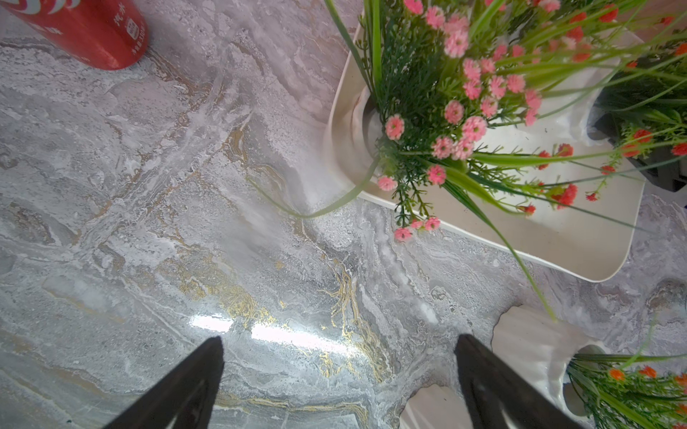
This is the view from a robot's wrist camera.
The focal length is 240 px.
Tell me the sideways distance I'd have to cover to line up with the pink plant at pixel column 394, row 127. I need it in centimeters. right 2.7 cm
Is the red can less than 20 cm away from the gripper tips or not? True or false? false
Along the gripper's pointing direction, would the pink plant at pixel column 394, row 127 lie beyond a 10 cm advance? True or false? false
